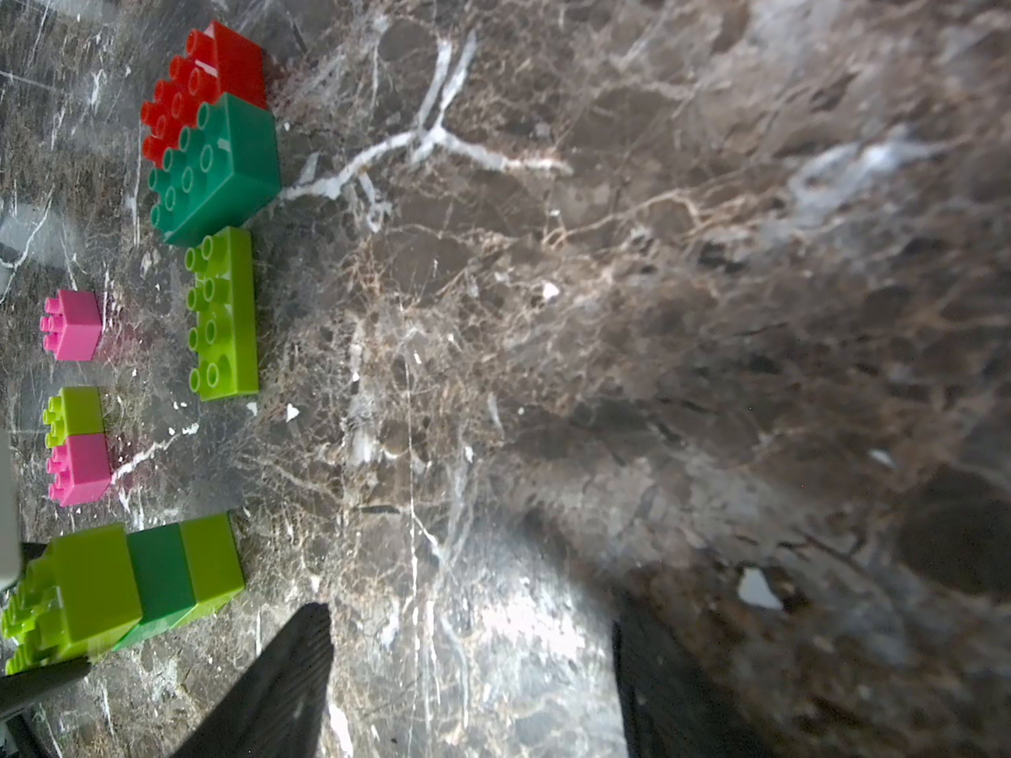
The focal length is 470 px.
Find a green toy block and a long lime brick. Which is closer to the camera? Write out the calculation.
Green toy block: at (213, 180), depth ≈ 17.5 cm
Long lime brick: at (75, 607), depth ≈ 14.3 cm
Compare the depths: 14.3 < 17.5
Closer: long lime brick
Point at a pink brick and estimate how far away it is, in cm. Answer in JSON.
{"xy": [70, 324], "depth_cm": 29.6}
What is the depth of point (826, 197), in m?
0.079
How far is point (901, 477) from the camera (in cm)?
7.3
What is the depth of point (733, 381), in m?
0.087
